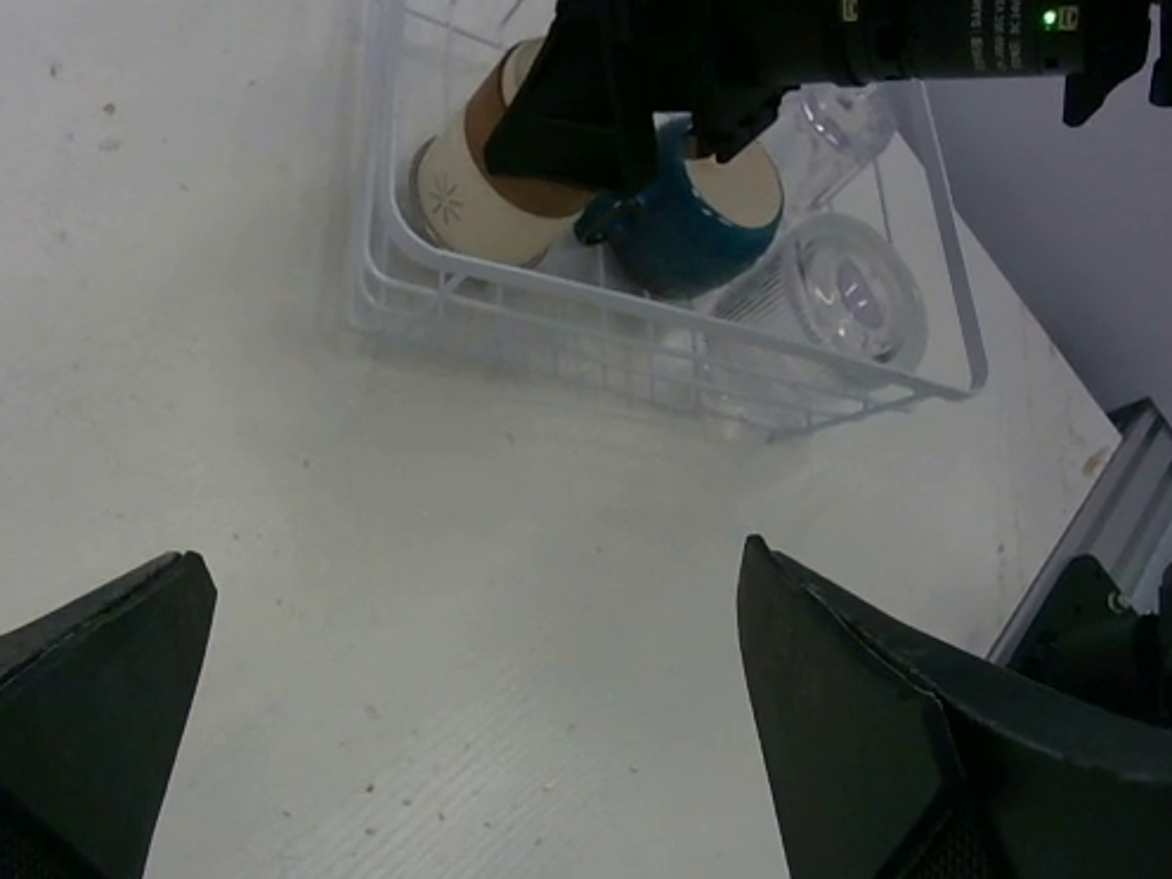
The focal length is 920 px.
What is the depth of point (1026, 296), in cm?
74.4
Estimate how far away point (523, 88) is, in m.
0.34
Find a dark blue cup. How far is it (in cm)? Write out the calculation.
Location: (705, 220)
Edges: (632, 278), (753, 145)
Apparent span = sqrt((753 - 632)^2 + (278 - 145)^2) = 180 px
Physical span: about 8.8 cm
Depth = focal length * physical span / apparent span = 920 * 8.8 / 180 = 45.0 cm
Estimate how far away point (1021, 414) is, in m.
0.65
